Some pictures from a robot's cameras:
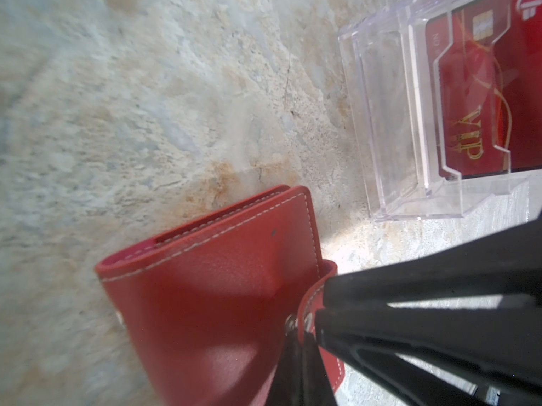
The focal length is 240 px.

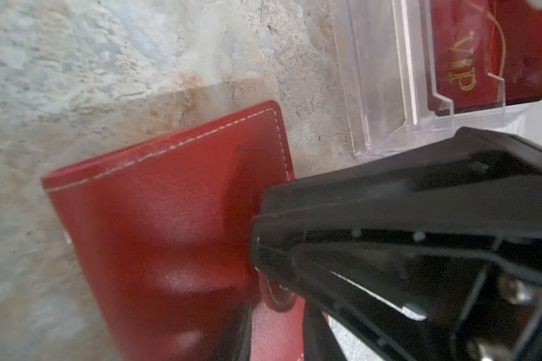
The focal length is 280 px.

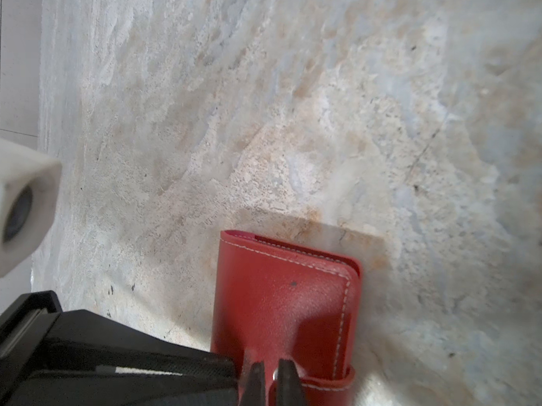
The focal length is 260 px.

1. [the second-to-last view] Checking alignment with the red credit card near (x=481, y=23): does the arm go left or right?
right
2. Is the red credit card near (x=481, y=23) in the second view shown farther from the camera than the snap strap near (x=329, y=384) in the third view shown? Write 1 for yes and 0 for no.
1
